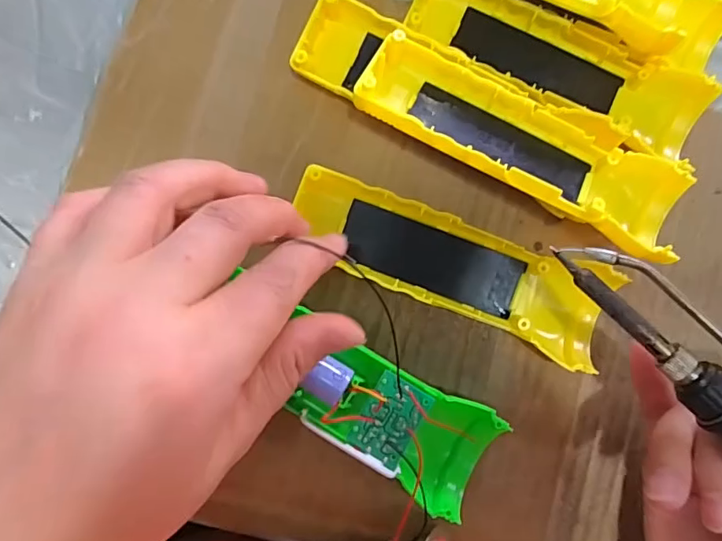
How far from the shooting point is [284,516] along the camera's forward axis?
244mm

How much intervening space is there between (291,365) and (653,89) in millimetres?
236

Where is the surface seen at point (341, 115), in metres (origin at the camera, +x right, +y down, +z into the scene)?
(-0.010, -0.080, 0.261)

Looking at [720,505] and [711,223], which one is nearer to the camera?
[720,505]

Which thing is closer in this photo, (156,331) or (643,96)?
(156,331)

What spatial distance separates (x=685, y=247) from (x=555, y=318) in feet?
0.294

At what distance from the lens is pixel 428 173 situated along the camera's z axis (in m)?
0.259

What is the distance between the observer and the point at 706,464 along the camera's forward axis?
184 millimetres

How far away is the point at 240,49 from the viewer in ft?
0.850

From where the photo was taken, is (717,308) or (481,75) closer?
(481,75)

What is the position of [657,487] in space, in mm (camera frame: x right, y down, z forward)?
(113, 83, 183)

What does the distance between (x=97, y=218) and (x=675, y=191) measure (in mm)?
249

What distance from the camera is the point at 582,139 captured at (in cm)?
23.6

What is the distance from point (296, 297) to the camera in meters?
0.174

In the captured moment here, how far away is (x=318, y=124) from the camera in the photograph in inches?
10.23

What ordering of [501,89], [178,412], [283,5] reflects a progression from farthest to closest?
[283,5]
[501,89]
[178,412]

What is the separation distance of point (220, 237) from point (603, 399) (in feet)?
0.689

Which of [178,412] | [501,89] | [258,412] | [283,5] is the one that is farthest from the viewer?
[283,5]

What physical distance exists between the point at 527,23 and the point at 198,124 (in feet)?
0.582

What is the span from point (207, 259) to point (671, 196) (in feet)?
0.718

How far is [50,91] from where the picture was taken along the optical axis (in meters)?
0.258

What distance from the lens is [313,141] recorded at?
25.9 cm

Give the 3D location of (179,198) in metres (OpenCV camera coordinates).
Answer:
(-0.062, -0.025, 0.177)
